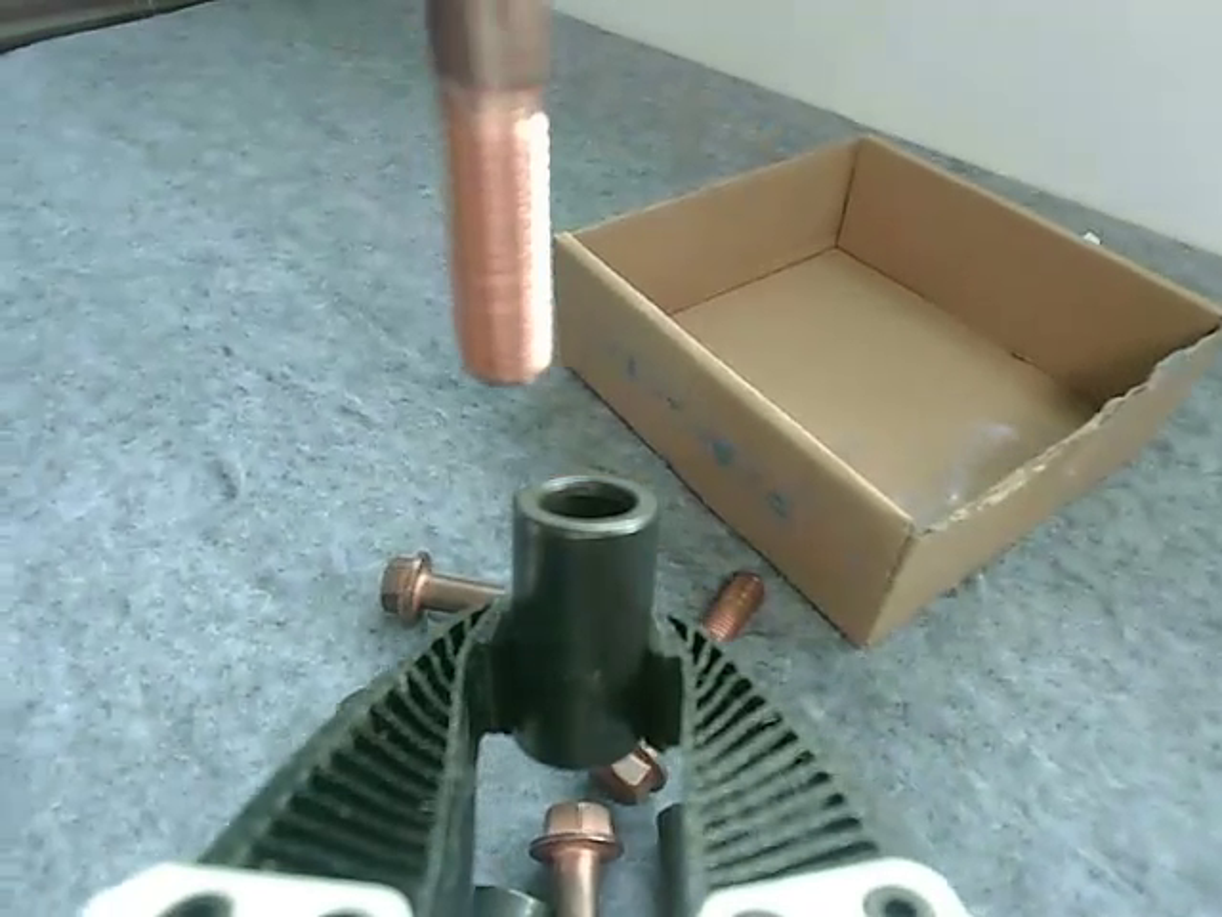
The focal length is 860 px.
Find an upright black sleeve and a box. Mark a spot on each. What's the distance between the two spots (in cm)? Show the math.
Upright black sleeve: at (583, 595), depth ≈ 10.4 cm
Box: at (898, 365), depth ≈ 31.9 cm
Difference in the image plane ≈ 11.6 cm
Depth difference = 31.9 − 10.4 = 21.5 cm
Straight-line distance = √(difference in the image plane² + depth difference²) = √(11.6² + 21.5²) = 24.4 cm
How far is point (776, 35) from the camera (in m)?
0.48
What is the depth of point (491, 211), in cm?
7.7
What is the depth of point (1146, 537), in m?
0.27
